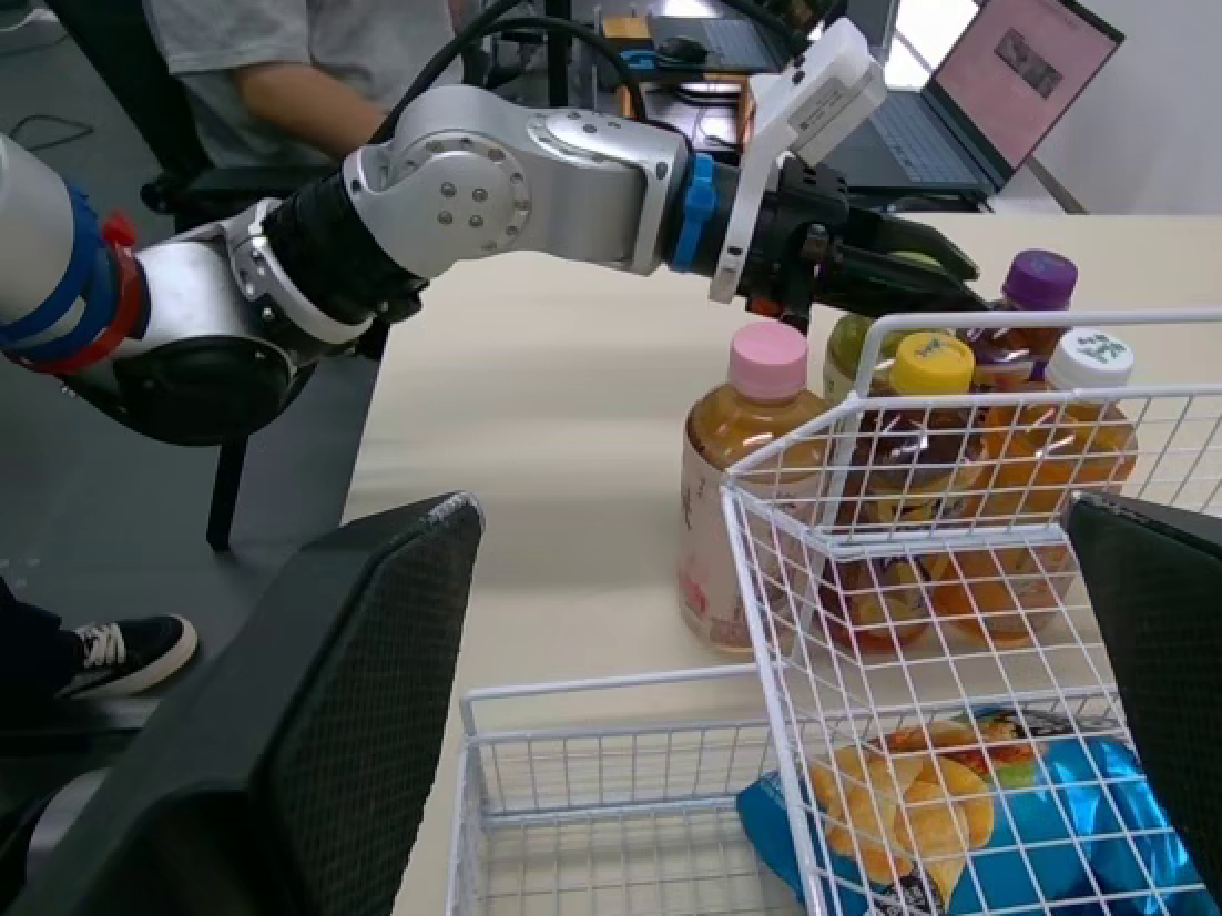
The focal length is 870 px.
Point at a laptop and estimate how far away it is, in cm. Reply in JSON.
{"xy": [1056, 45], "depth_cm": 104.2}
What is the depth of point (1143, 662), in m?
0.087
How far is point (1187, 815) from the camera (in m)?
0.079
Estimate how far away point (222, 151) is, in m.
0.964
